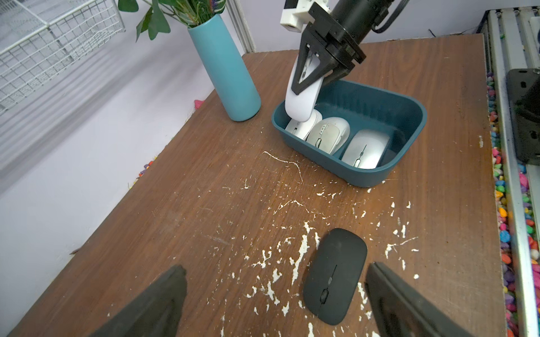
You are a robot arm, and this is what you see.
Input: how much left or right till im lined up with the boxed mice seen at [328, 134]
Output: right: 10.4 centimetres
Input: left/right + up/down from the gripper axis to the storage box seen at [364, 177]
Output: right: 13.5 centimetres; down: 5.0 centimetres
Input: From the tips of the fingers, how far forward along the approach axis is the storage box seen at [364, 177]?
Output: approx. 17.6 centimetres
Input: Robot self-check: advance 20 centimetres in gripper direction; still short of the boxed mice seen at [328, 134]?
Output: yes
